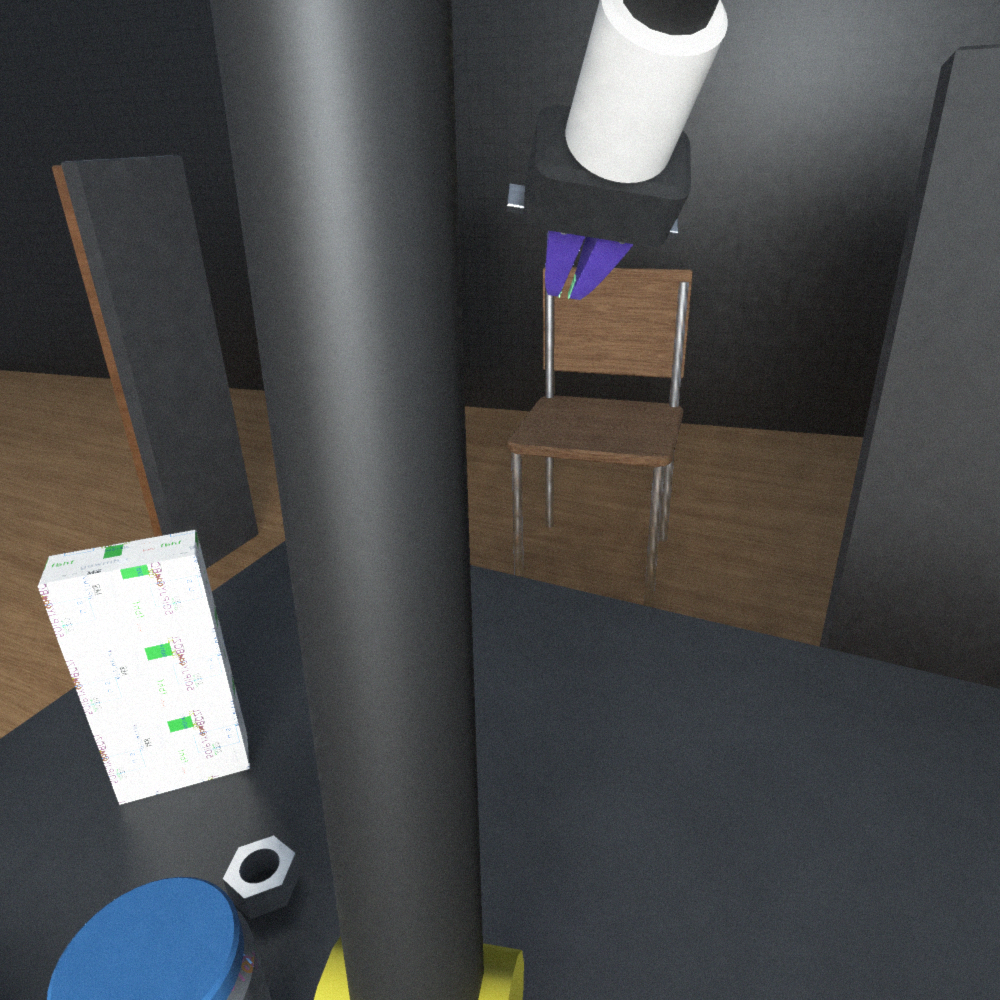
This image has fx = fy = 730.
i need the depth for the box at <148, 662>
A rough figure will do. Approximately 19 in.
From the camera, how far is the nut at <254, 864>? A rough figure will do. Approximately 19 in.
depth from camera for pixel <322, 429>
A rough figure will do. Approximately 5 in.
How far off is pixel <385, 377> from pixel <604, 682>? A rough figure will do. Approximately 22 in.
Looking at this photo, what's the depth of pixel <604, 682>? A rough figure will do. Approximately 25 in.
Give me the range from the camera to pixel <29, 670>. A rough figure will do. Approximately 74 in.
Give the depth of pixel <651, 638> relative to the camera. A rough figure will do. Approximately 27 in.
